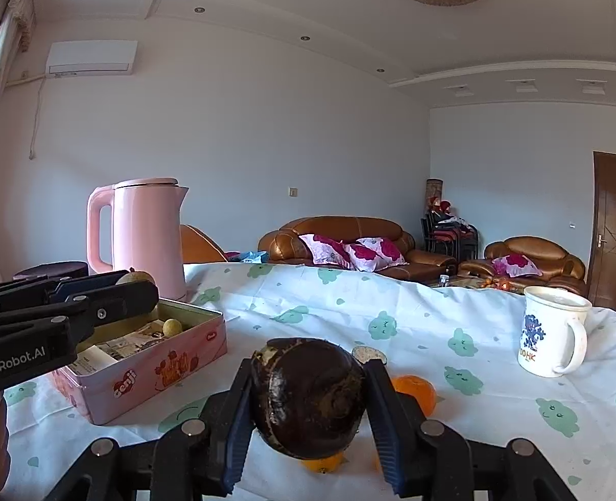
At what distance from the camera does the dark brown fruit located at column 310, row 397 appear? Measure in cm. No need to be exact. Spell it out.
Nine centimetres
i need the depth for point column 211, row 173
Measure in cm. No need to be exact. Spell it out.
Two hundred sixty-six centimetres
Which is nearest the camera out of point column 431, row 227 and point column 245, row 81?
Point column 245, row 81
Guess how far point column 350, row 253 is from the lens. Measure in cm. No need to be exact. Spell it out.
Two hundred eighty-four centimetres
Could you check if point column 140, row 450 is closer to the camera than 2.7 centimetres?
No
